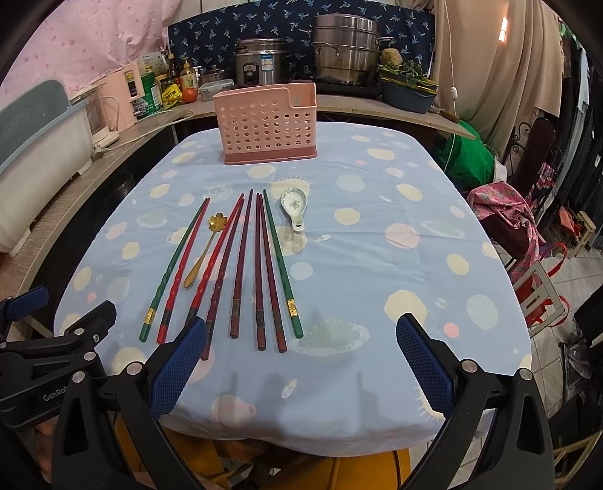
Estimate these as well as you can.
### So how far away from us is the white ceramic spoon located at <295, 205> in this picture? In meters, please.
0.327 meters.

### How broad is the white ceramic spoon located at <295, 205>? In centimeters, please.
Roughly 3.2 centimeters.

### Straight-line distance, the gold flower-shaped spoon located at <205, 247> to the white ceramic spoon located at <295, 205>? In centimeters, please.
It comes to 13.6 centimeters.

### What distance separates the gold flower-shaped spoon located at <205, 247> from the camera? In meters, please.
Depth: 0.281 meters.

